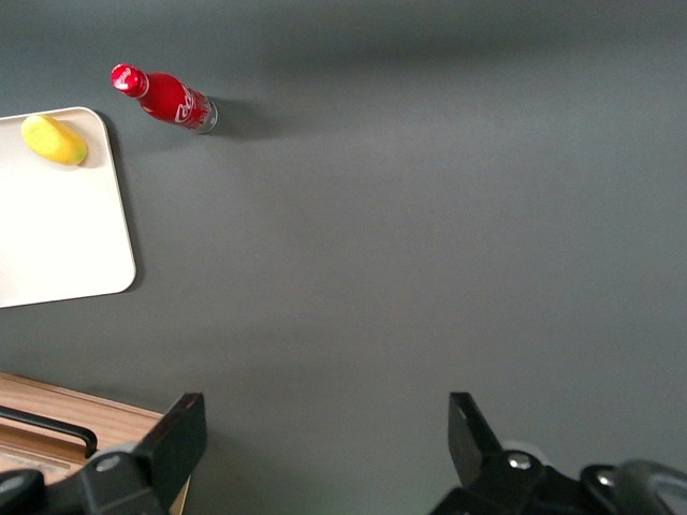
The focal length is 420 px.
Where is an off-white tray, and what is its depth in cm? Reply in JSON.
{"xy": [66, 246], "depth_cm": 60.9}
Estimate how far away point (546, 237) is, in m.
0.593
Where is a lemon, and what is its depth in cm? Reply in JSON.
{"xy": [54, 140], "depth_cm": 54.2}
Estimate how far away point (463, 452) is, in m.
0.116
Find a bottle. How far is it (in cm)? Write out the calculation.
Position in the image: (163, 97)
Opposite edges: (154, 117), (173, 78)
Apparent size = √((173 − 154)² + (117 − 78)²) = 43 px
Physical size ≈ 5.0 cm
Distance from the camera = focal length × physical size / apparent size = 420 × 5.0 / 43 = 48.8 cm
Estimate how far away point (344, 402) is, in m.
0.634
